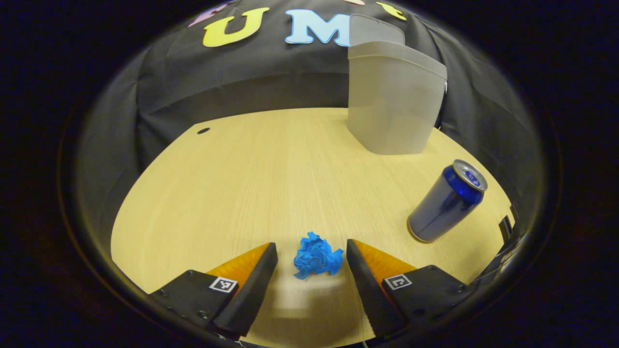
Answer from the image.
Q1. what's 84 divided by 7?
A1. 12

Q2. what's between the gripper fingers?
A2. A crumpled bright blue piece of material is between the fingers.

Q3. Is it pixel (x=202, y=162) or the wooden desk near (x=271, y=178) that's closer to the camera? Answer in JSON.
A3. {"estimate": "wooden desk near (x=271, y=178)"}

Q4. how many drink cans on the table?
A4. Just one

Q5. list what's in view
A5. A wooden table with a grey bin, a blue can and a crumpled blue piece of material, plus gripper fingers and colorful letters on a dark cloth behind.

